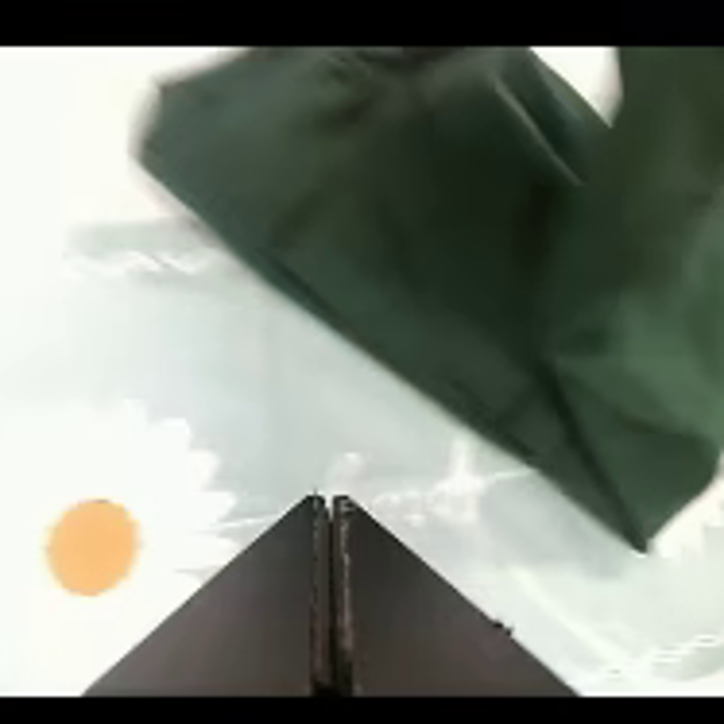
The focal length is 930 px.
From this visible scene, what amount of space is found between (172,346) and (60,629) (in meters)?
0.121

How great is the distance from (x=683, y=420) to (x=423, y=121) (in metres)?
0.207

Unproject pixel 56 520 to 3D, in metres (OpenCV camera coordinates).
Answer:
(-0.120, 0.062, 0.361)

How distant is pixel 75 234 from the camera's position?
1.225ft

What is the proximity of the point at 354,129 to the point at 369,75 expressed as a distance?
2.8 cm

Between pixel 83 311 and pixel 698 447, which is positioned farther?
pixel 698 447

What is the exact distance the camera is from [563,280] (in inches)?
18.69

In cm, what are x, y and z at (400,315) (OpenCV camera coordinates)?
(1.8, -2.2, 44.0)

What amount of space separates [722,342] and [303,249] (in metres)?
0.249

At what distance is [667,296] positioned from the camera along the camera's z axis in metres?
0.494

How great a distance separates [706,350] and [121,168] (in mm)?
321

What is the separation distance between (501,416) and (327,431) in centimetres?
9.6

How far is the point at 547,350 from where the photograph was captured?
474 millimetres

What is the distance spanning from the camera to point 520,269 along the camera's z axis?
0.472 meters

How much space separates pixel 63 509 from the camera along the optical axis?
36.2cm

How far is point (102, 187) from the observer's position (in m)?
0.380

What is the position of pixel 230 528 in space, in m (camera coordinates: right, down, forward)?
(-0.056, 0.071, 0.394)

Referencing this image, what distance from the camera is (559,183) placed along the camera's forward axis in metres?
0.478

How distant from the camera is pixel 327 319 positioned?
42.3cm
